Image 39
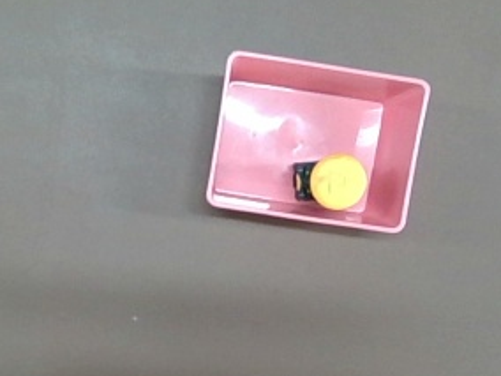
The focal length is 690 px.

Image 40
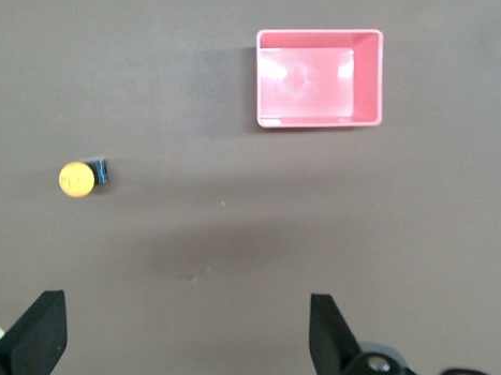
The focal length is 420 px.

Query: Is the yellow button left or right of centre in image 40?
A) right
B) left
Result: B)
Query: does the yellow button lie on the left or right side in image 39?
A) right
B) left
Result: A)
